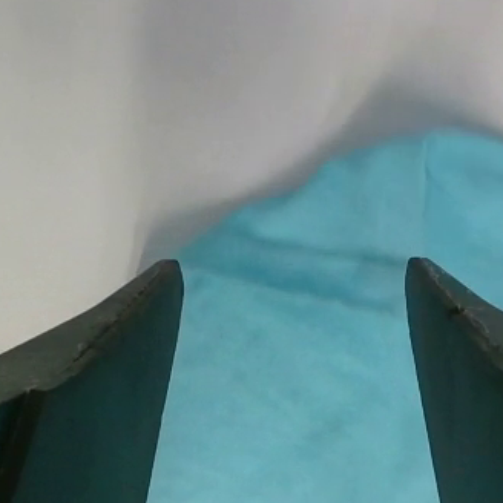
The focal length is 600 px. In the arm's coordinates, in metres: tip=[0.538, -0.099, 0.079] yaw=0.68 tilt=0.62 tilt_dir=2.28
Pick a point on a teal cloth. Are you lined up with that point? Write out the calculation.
Teal cloth: pixel (295, 450)
Going straight down, the gripper lands at: (296, 204)
Gap right in the picture ≈ -0.003 m
Gap up in the picture ≈ -0.103 m
Picture right, in the arm's axes = (cos(yaw), sin(yaw)) = (cos(0.68), sin(0.68)) = (0.778, 0.629)
Picture up, in the arm's axes = (-sin(yaw), cos(yaw)) = (-0.629, 0.778)
Move = gap right × picture right + gap up × picture up = -0.003 × (0.778, 0.629) + (-0.103) × (-0.629, 0.778) = (0.062, -0.082) m
Goal = tip + move = (0.538, -0.099) + (0.062, -0.082) = (0.600, -0.181) m
Distance to move = √(0.062² + (-0.082)²) = 0.103 m
Lined up (within 0.02 m)? 0.103 ≥ 0.02, so no
